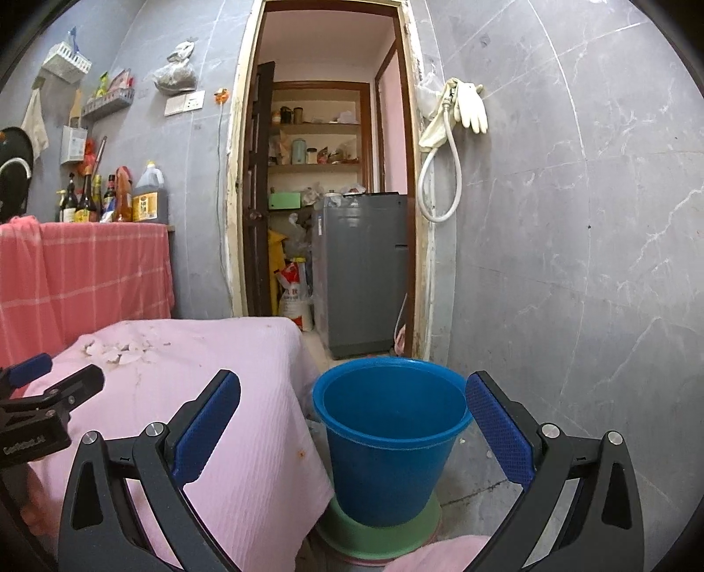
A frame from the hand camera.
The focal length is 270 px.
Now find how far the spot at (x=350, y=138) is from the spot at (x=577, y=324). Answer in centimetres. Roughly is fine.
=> My estimate is 223 cm.
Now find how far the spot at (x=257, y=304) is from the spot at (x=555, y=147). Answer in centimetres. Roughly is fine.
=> My estimate is 172 cm.
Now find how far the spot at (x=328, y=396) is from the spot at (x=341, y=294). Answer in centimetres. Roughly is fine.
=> My estimate is 92 cm.
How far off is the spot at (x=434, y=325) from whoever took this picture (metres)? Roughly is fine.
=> It's about 1.05 m away.
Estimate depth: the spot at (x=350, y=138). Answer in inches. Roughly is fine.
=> Looks like 82 in.
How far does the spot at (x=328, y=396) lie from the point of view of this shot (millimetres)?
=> 438 mm from the camera.
